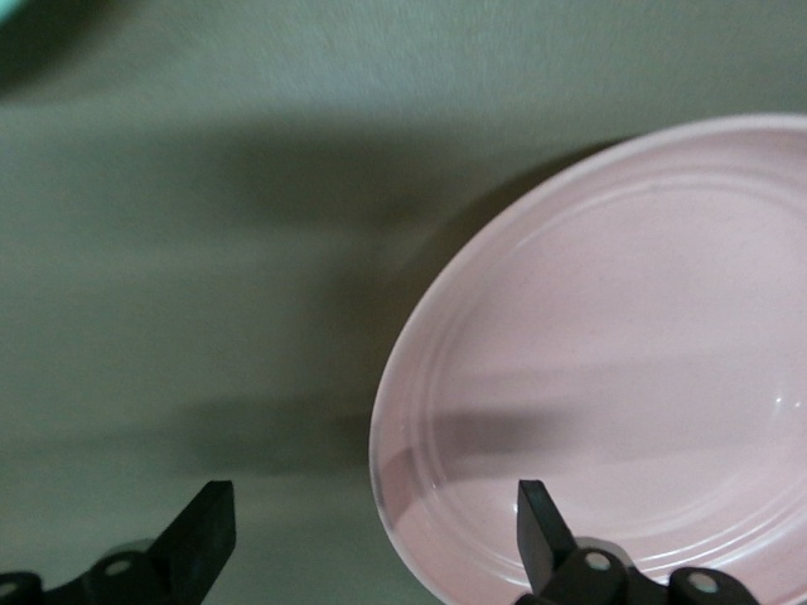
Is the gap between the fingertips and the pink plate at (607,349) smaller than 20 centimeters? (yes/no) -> Yes
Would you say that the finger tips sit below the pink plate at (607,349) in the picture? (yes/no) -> Yes
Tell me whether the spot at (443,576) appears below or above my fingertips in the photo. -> Below
